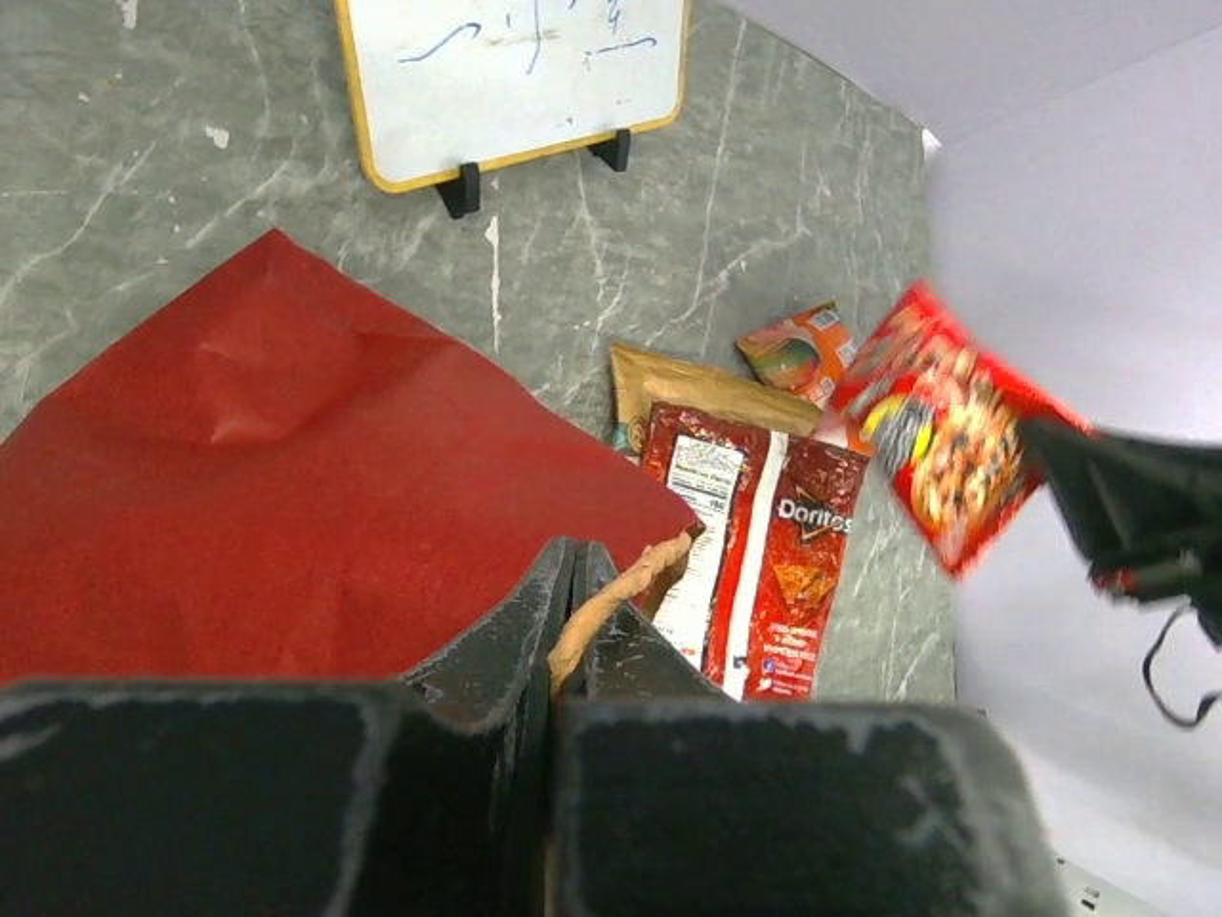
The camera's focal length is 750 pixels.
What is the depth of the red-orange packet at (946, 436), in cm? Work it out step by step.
Physical size: about 11.7 cm
Opposite edges: (856, 360), (1023, 502)
Apparent size = sqrt((1023 - 856)^2 + (502 - 360)^2) = 219 px
Distance = focal length * physical size / apparent size = 750 * 11.7 / 219 = 40.1 cm
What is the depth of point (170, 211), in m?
0.404
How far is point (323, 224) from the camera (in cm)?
45.6
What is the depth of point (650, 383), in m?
0.574
